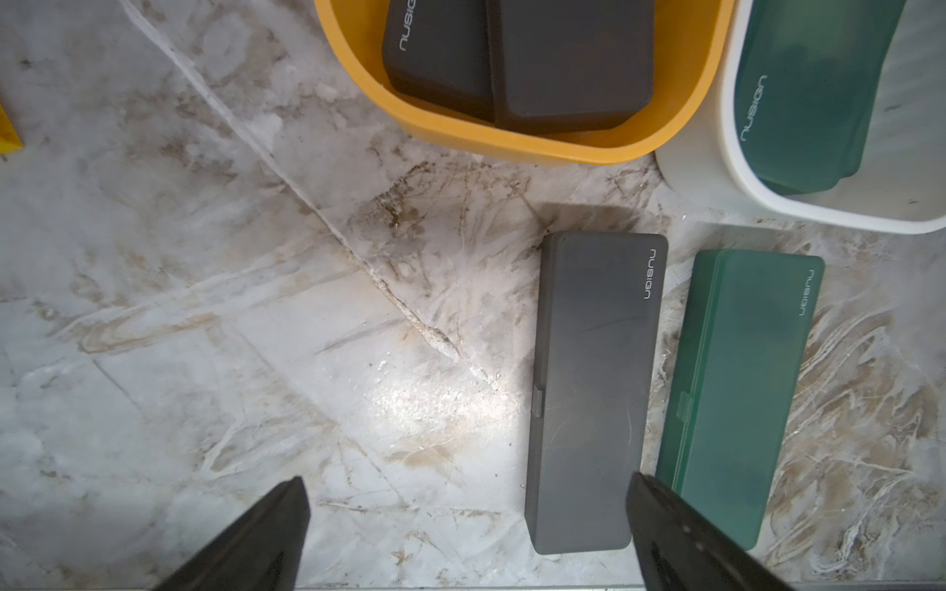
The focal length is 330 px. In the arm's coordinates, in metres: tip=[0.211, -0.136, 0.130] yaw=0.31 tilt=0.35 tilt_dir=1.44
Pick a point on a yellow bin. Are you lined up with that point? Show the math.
Yellow bin: at (691, 23)
Spot straight below the gripper: (439, 361)
Error right in the picture: about 0.109 m
Error up in the picture: about 0.157 m
Picture right, in the arm's axes = (cos(yaw), sin(yaw)) = (cos(0.31), sin(0.31)) = (0.952, 0.305)
Picture up, in the arm's axes = (-sin(yaw), cos(yaw)) = (-0.305, 0.952)
Move = error right * picture right + error up * picture up = 0.109 * (0.952, 0.305) + 0.157 * (-0.305, 0.952) = (0.056, 0.183) m
Goal = tip + move = (0.211, -0.136) + (0.056, 0.183) = (0.267, 0.047) m
Length of the move = sqrt(0.056^2 + 0.183^2) = 0.191 m
Lined up (within 0.02 m)? 0.191 >= 0.02, so no
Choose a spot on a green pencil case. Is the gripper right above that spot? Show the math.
Green pencil case: at (754, 292)
Spot straight below the gripper: (439, 361)
Error right in the picture: about 0.191 m
Error up in the picture: about 0.041 m
Picture right, in the arm's axes = (cos(yaw), sin(yaw)) = (cos(0.31), sin(0.31)) = (0.952, 0.305)
Picture up, in the arm's axes = (-sin(yaw), cos(yaw)) = (-0.305, 0.952)
Move = error right * picture right + error up * picture up = 0.191 * (0.952, 0.305) + 0.041 * (-0.305, 0.952) = (0.169, 0.097) m
Goal = tip + move = (0.211, -0.136) + (0.169, 0.097) = (0.380, -0.039) m
Length of the move = sqrt(0.169^2 + 0.097^2) = 0.195 m
Lined up (within 0.02 m)? 0.195 >= 0.02, so no
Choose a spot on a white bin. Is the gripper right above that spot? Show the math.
White bin: at (727, 185)
Spot straight below the gripper: (439, 361)
Error right in the picture: about 0.134 m
Error up in the picture: about 0.093 m
Picture right, in the arm's axes = (cos(yaw), sin(yaw)) = (cos(0.31), sin(0.31)) = (0.952, 0.305)
Picture up, in the arm's axes = (-sin(yaw), cos(yaw)) = (-0.305, 0.952)
Move = error right * picture right + error up * picture up = 0.134 * (0.952, 0.305) + 0.093 * (-0.305, 0.952) = (0.099, 0.129) m
Goal = tip + move = (0.211, -0.136) + (0.099, 0.129) = (0.310, -0.007) m
Length of the move = sqrt(0.099^2 + 0.129^2) = 0.163 m
Lined up (within 0.02 m)? 0.163 >= 0.02, so no
